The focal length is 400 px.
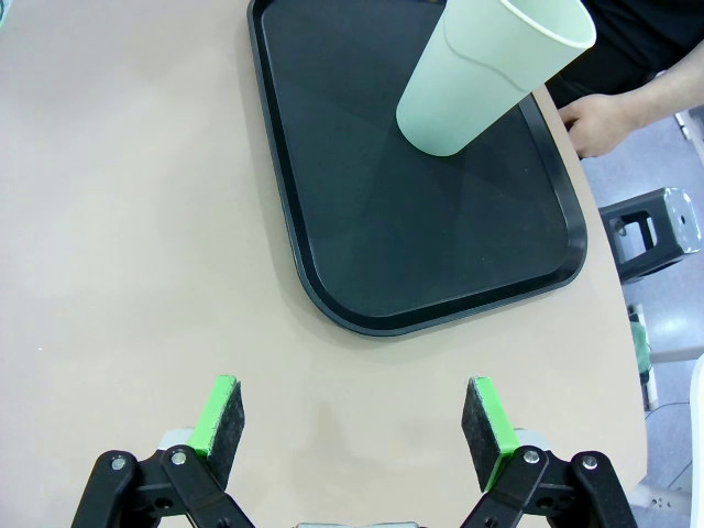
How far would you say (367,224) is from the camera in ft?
0.95

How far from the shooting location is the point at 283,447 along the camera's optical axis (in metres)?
0.24

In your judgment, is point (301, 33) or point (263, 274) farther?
point (301, 33)

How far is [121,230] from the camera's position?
0.818 feet

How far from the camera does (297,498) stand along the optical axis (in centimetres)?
23.9

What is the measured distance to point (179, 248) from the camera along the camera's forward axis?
25.7cm

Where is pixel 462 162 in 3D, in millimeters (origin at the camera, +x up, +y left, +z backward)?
(95, -93, -322)

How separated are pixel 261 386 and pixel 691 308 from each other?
2.28 metres

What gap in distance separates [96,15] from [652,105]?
0.64m

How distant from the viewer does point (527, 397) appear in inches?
11.53

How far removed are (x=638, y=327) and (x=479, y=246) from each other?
1464 millimetres

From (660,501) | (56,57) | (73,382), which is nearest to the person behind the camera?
(73,382)

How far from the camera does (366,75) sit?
0.32 meters

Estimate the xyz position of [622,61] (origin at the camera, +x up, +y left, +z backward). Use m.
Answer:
(0.281, -0.355, -0.384)

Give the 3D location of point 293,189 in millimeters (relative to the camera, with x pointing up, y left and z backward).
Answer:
(60, 43, -278)

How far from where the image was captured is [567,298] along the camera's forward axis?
0.32 meters

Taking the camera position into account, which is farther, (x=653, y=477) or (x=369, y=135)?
(x=653, y=477)

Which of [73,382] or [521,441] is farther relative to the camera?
[73,382]

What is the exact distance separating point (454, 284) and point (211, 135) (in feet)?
0.71

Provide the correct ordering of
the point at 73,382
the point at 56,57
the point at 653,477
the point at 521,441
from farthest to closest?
the point at 653,477 > the point at 56,57 > the point at 73,382 > the point at 521,441

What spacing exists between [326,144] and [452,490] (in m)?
0.28

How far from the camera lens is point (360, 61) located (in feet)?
1.06

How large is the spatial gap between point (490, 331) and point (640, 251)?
1.71m
